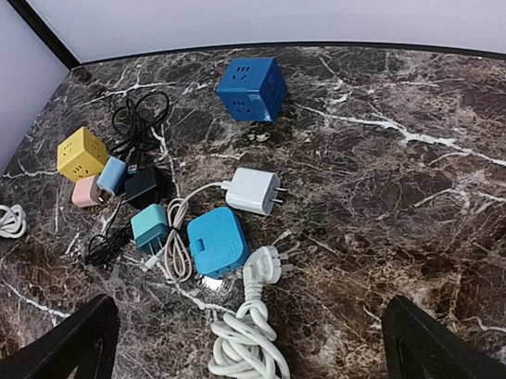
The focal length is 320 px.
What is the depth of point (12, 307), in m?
0.380
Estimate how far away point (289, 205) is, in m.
0.322
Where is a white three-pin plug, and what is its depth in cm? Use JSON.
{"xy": [266, 263], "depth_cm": 26.4}
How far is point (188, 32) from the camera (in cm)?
56.2
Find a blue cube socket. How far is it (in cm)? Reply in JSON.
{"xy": [252, 90], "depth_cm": 34.8}
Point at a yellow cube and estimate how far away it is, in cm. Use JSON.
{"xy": [82, 153], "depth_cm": 41.5}
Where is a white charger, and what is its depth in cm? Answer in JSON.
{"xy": [253, 190], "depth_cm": 31.5}
